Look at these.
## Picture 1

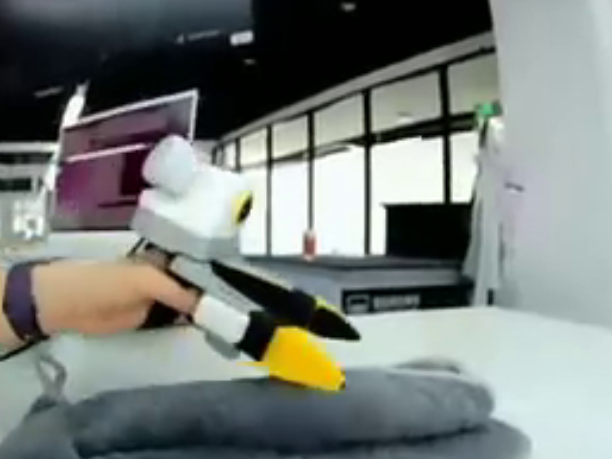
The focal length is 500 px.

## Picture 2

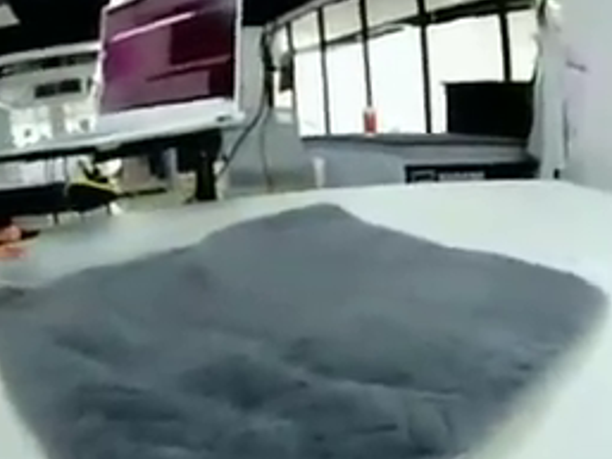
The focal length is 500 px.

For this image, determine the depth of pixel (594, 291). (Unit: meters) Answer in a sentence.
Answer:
Pixel (594, 291) appears at a camera distance of 0.3m.
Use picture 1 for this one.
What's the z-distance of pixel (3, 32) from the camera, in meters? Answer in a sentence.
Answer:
Seen from the camera, pixel (3, 32) lies at a depth of 0.8m.
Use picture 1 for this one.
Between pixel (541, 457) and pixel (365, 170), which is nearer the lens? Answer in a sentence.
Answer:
Measured from the camera, the closer of pixel (365, 170) and pixel (541, 457) is pixel (541, 457).
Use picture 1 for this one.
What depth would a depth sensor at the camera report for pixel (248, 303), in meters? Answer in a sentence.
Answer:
The camera is separated from pixel (248, 303) by 0.3m.
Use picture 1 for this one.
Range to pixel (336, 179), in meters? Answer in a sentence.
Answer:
Pixel (336, 179) sits 5.3m from the camera.
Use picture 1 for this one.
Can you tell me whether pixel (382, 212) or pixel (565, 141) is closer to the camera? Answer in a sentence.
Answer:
Comparing pixel (382, 212) and pixel (565, 141), the smaller distance from the camera belongs to pixel (565, 141).
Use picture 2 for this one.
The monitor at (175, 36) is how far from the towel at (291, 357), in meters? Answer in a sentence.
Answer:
The direct distance between the towel at (291, 357) and the monitor at (175, 36) works out to 0.7m.
